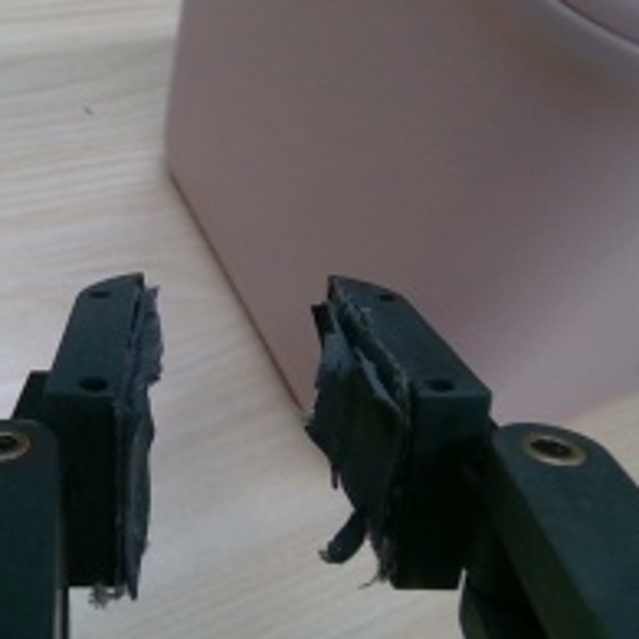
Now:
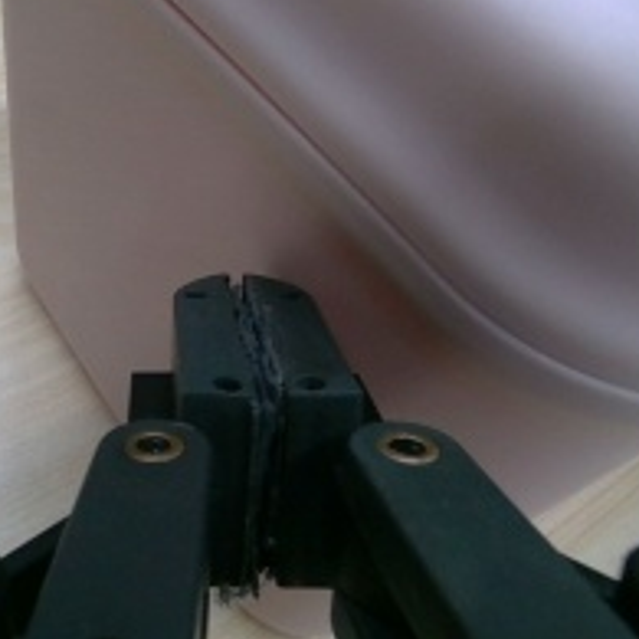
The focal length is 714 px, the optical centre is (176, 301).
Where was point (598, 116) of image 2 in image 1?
out of view
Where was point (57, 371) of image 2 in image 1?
hidden
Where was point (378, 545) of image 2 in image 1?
on the gripper
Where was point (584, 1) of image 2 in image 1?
out of view
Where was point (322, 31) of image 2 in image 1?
out of view
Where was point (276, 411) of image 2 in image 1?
on the gripper
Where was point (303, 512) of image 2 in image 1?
on the gripper
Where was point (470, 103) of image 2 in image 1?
out of view
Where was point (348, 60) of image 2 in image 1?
out of view
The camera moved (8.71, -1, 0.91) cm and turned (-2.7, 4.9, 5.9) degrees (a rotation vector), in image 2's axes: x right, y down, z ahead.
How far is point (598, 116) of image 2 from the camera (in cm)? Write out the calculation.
Match in image 1: out of view, so can't triangulate
Depth ≈ 6.6 cm
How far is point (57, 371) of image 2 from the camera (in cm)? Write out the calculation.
Match in image 1: hidden, so can't triangulate
Depth ≈ 20.7 cm
